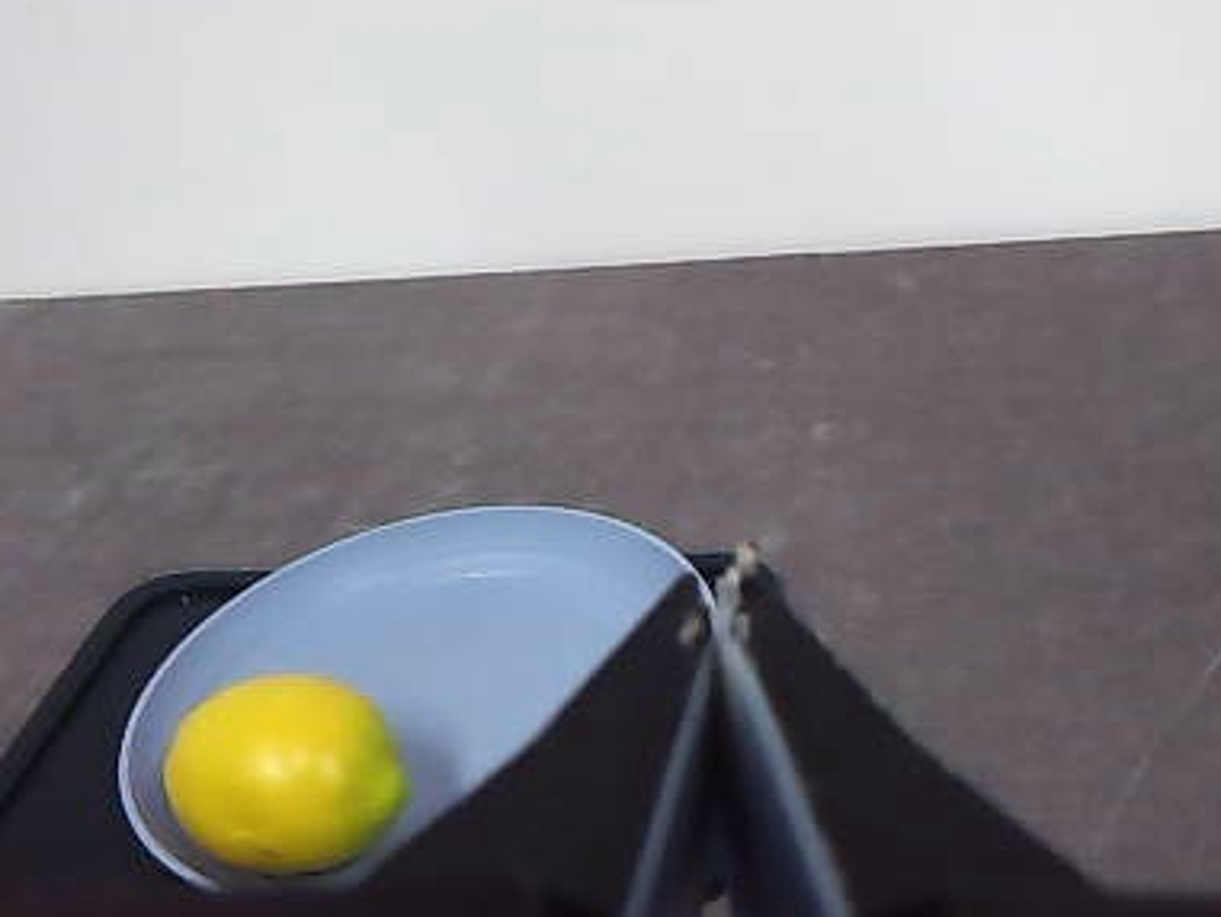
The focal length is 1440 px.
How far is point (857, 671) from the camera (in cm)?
51.0
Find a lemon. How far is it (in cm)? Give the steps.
Pixel: (283, 771)
Opposite edges: (170, 805), (397, 748)
Span in pixels = sqrt((397 - 170)**2 + (805 - 748)**2) = 234 px
True span ~ 6.6 cm
Depth = focal length * true span / span in pixels = 1440 * 6.6 / 234 = 40.6 cm
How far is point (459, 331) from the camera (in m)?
0.78
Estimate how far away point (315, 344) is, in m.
0.78
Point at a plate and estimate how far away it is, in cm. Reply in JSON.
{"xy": [469, 610], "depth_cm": 54.3}
